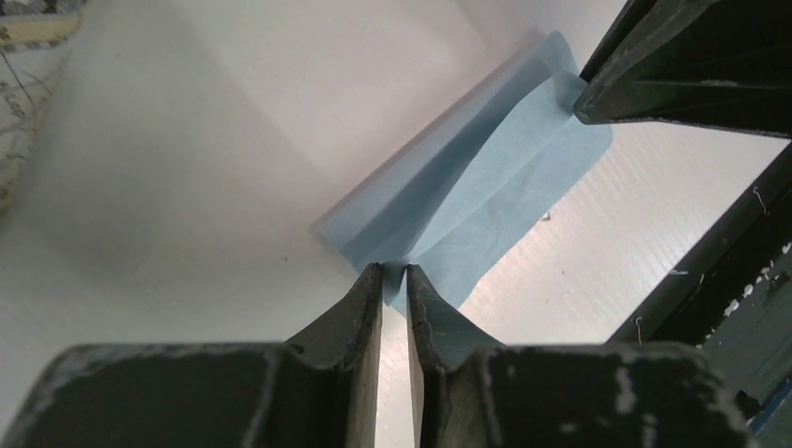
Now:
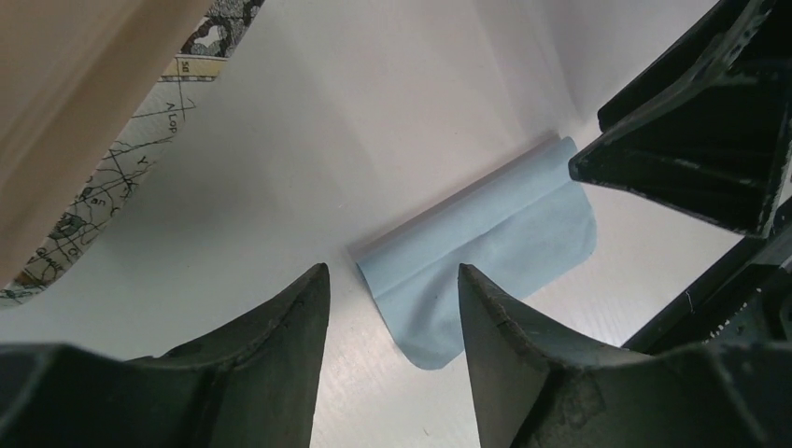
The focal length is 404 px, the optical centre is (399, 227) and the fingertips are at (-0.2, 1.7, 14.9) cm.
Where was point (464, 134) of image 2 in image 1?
[422, 55]
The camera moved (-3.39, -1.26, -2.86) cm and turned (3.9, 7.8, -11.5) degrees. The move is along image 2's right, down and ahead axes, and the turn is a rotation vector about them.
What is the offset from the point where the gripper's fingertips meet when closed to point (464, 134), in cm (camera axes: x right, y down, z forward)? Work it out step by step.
Match in image 1: (422, 55)
Lens distortion: small
Without the rotation = (422, 55) rotated by (-3.9, -7.8, 11.5) degrees = (398, 89)
Parallax in x = 398 - 464 = -66 px
Pixels from centre = 398 - 399 = -1 px
Depth = (focal length · move right - pixels from centre · move ahead) / parallax = (404 · (-3.39) - (-1) · (-2.86)) / (-66) = (-1369.56 - 2.86) / (-66) = -1372.42 / (-66) = 20.8 cm
Right of the camera = (x - centre x) · depth / focal length = (464 - 399) · 20.8 / 404 = 3.3 cm
Down from the camera = (y - centre y) · depth / focal length = (134 - 227) · 20.8 / 404 = -4.8 cm
From the fingertips = (right, down, depth) - fingertips = (3.3, -4.8, 20.8) - (-0.2, 1.7, 14.9) = (3.5, -6.5, 5.9) cm
Would the fingertips close on that exact spot? no
